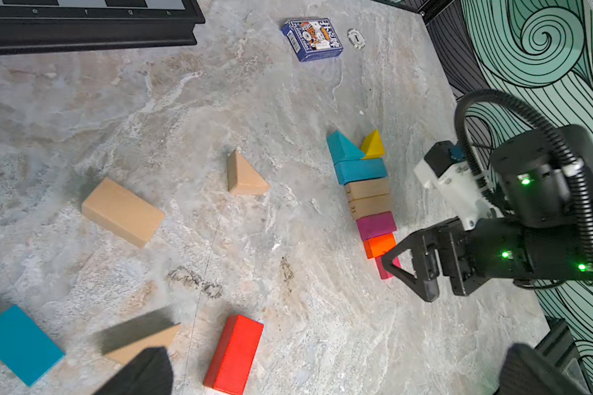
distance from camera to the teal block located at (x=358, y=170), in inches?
19.5
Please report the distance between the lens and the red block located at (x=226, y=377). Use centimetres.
29.8
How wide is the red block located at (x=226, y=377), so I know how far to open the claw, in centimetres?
3.4
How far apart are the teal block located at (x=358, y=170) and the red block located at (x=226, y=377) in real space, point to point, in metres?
0.290
